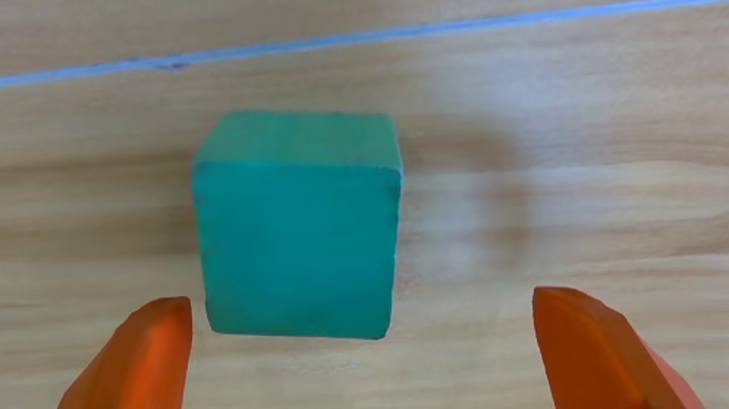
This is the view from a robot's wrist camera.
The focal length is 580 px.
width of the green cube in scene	4.0 centimetres.
